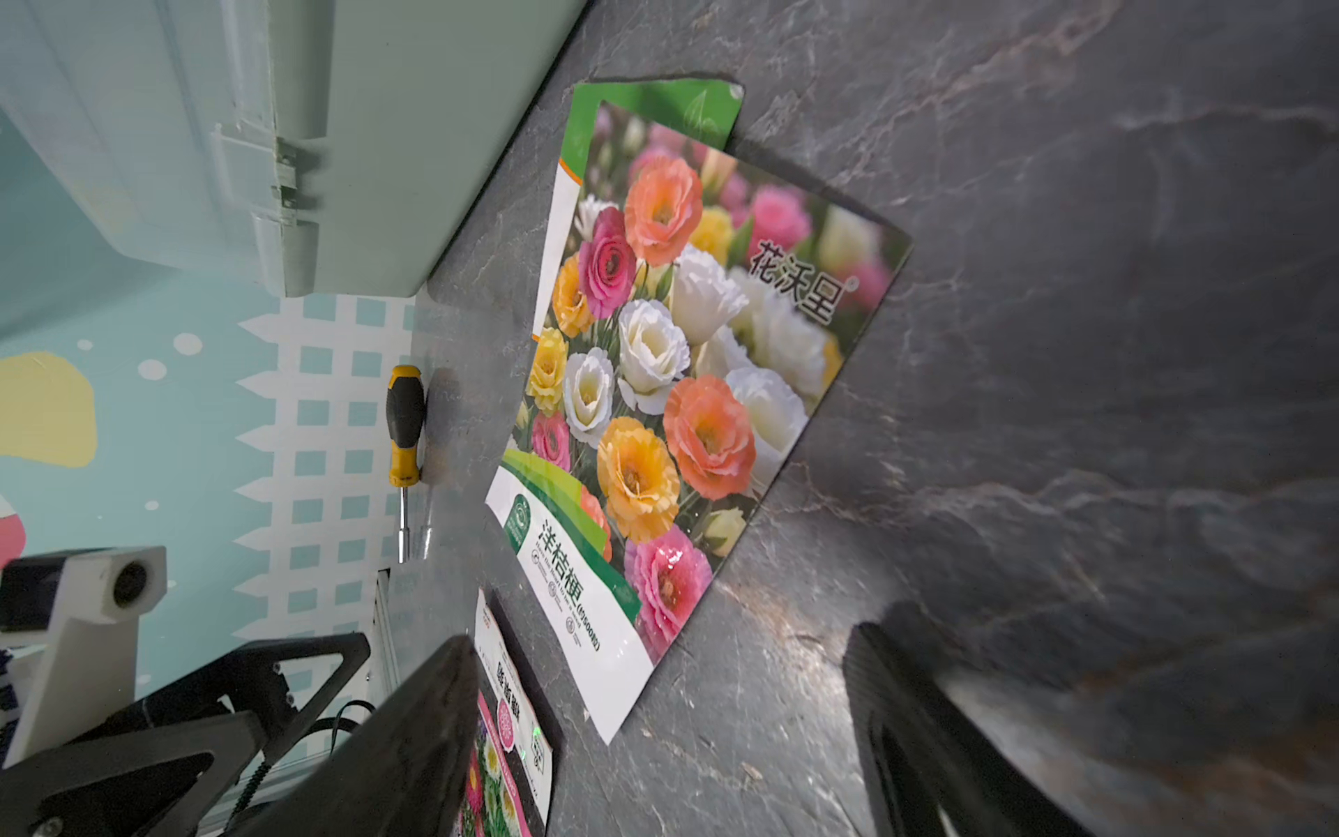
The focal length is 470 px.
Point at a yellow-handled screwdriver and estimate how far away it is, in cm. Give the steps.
Pixel: (406, 408)
Edge pixels: (405, 365), (405, 560)
Span in pixels = 560 - 365 = 195 px
Physical span ~ 18.8 cm
Distance from the camera = focal length * physical span / span in pixels = 470 * 18.8 / 195 = 45.3 cm
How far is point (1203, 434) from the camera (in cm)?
6.2
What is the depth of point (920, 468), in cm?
9.0
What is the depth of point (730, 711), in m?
0.126
